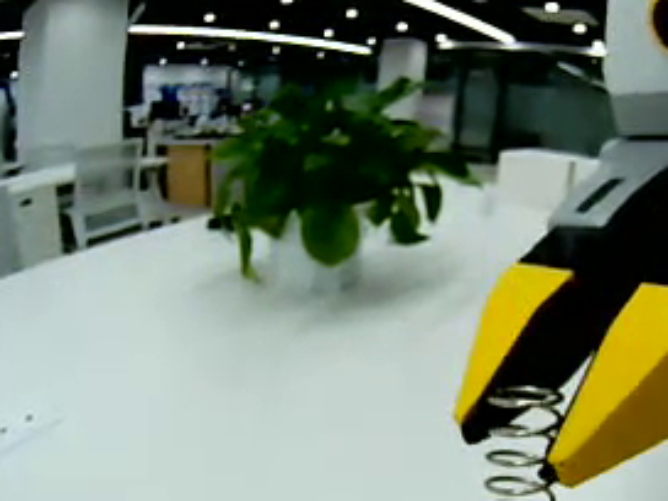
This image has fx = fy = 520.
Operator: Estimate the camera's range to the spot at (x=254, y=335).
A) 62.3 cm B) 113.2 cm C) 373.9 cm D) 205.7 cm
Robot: A) 62.3 cm
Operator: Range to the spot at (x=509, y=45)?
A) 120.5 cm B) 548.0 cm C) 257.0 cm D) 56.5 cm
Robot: B) 548.0 cm
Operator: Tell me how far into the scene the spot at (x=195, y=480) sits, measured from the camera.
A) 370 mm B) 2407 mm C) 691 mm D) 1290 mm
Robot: A) 370 mm
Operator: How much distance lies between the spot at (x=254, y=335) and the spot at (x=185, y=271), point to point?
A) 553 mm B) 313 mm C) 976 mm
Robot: B) 313 mm
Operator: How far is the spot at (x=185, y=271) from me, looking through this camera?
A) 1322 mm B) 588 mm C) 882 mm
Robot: C) 882 mm
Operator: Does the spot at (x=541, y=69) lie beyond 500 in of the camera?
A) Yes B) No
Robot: B) No
